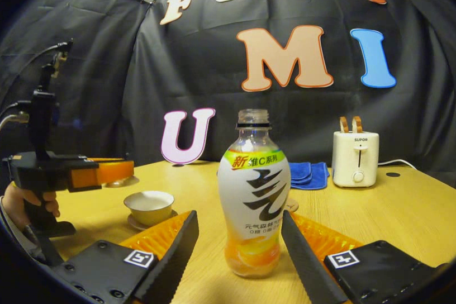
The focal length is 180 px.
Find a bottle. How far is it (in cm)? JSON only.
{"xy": [254, 169], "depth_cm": 12.3}
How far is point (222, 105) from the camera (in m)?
0.76
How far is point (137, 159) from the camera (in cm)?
91.3
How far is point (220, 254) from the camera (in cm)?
19.2
